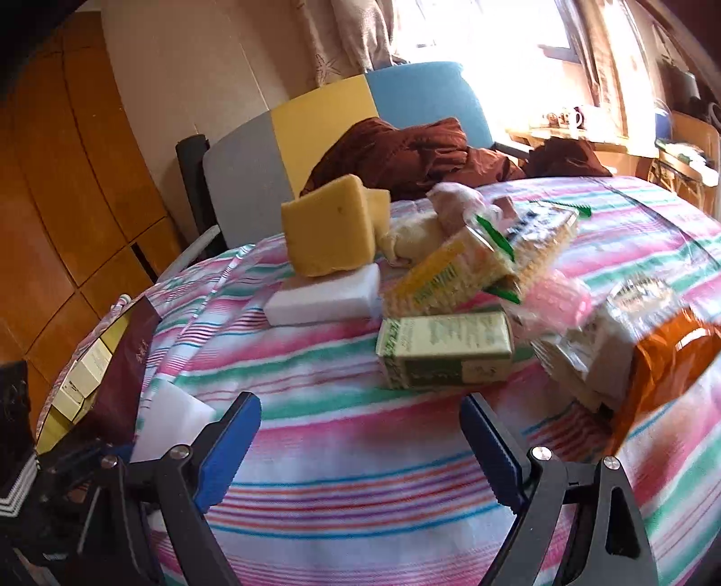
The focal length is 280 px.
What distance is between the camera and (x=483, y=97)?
731mm

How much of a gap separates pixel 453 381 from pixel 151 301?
62.3 centimetres

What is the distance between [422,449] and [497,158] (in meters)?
0.49

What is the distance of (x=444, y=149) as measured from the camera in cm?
34.5

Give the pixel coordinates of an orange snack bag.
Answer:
(667, 361)

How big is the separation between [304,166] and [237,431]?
98.5cm

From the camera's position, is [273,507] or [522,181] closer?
[273,507]

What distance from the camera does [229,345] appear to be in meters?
0.25

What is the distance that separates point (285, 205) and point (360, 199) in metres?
0.07

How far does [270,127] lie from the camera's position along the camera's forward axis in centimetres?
82.6

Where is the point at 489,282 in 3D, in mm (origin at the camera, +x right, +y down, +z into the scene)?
(76, -20, 150)

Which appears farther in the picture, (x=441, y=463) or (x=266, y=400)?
(x=266, y=400)

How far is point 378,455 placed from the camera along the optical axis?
13.1 cm

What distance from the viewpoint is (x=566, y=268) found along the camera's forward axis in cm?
19.3

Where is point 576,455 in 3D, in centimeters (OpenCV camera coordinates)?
(10.3, 6.6, 8.9)

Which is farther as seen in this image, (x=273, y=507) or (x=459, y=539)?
(x=273, y=507)

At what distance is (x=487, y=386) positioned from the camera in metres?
0.14

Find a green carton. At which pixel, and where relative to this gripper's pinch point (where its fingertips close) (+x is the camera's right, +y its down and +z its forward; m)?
(444,350), offset (0.042, -0.020, 0.006)

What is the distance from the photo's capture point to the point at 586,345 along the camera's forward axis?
0.327ft
